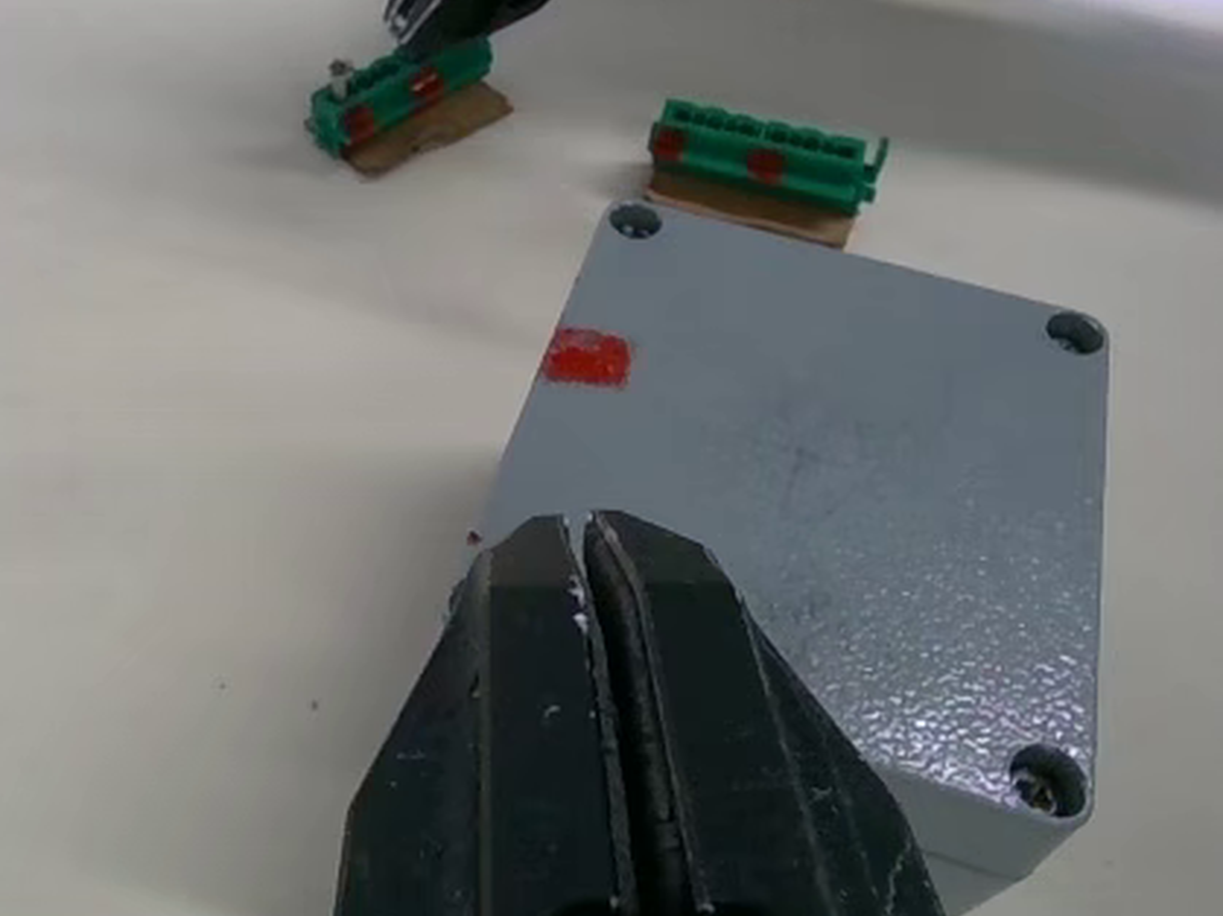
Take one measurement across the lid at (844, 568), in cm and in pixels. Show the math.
Actual size ~ 7.1 cm
Opposite edges: (494, 478), (1099, 634)
Size in pixels = sqrt((1099 - 494)**2 + (634 - 478)**2) = 625 px
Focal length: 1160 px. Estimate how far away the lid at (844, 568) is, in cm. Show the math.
Distance from the camera = focal length * actual size / size in pixels = 1160 * 7.1 / 625 = 13.2 cm
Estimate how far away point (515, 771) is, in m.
0.06
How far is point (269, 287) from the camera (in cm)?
22.7
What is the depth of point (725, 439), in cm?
14.2
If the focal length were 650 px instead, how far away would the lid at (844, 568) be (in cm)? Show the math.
Distance from the camera = focal length * actual size / size in pixels = 650 * 7.1 / 625 = 7.4 cm
